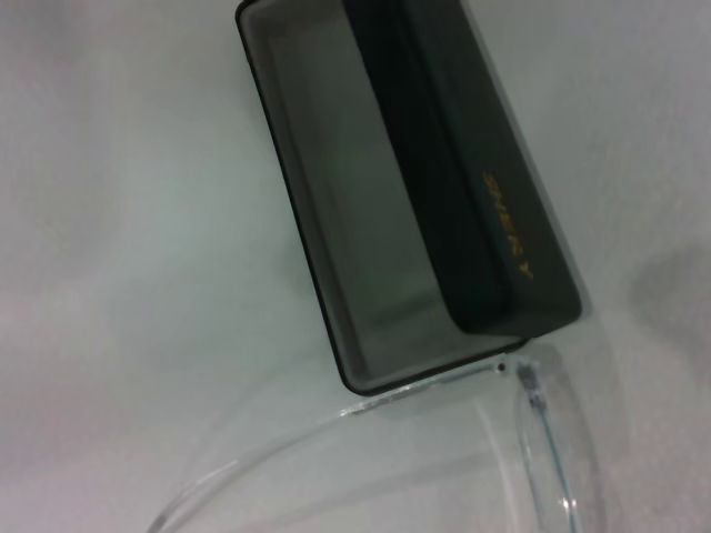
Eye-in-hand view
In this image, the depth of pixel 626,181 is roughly 246 mm.
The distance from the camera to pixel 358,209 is 254 mm.
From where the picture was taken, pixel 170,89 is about 279 mm away.
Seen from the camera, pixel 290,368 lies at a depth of 248 mm.
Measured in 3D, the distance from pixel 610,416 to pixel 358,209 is 115 mm.
